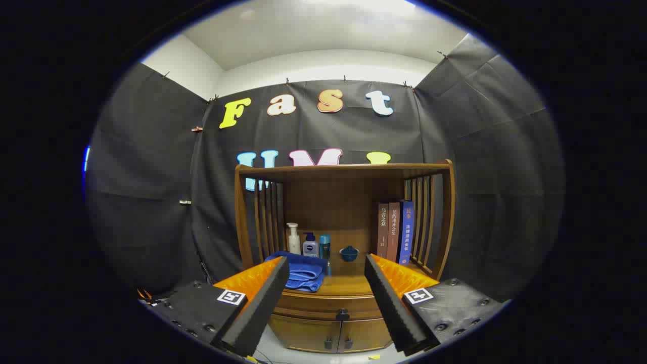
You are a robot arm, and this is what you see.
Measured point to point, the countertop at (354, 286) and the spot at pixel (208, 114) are 1828 mm apart.
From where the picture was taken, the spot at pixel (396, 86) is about 1245 mm away.
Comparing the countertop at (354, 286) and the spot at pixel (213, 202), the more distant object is the spot at pixel (213, 202).
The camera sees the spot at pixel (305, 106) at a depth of 1202 mm.
